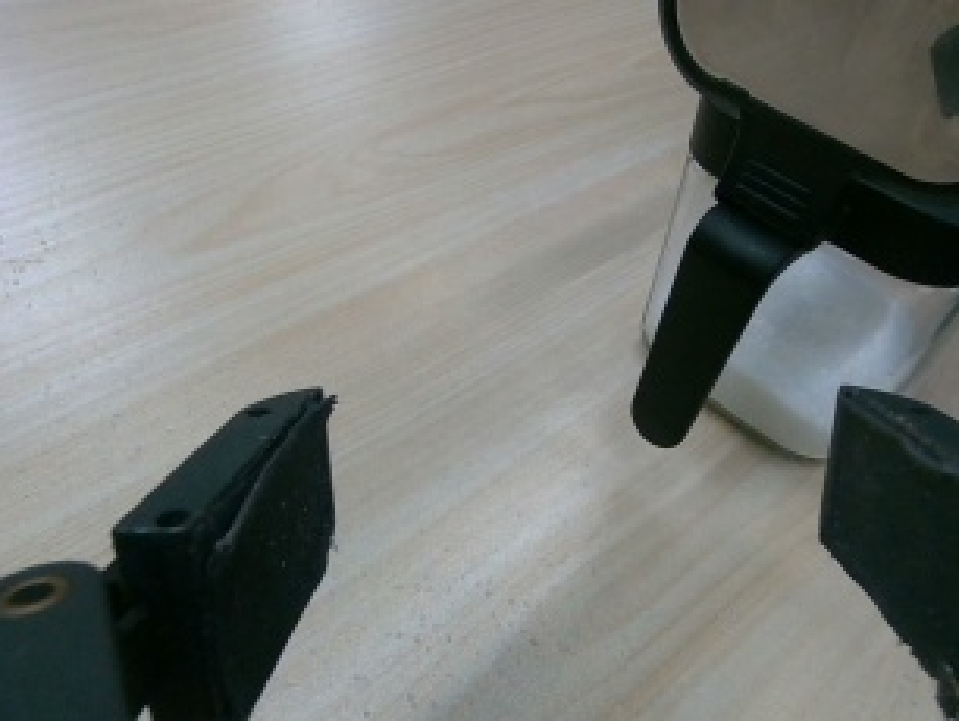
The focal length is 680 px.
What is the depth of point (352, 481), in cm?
17.3
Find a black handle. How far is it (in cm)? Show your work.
Pixel: (734, 258)
Opposite edges: (665, 307), (731, 349)
Size in the image = √((731 − 665)² + (349 − 307)²) = 78 px
True size ≈ 1.6 cm
Depth = focal length × true size ÷ size in the image = 680 × 1.6 ÷ 78 = 13.9 cm
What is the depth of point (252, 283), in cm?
21.8
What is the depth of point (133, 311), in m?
0.204
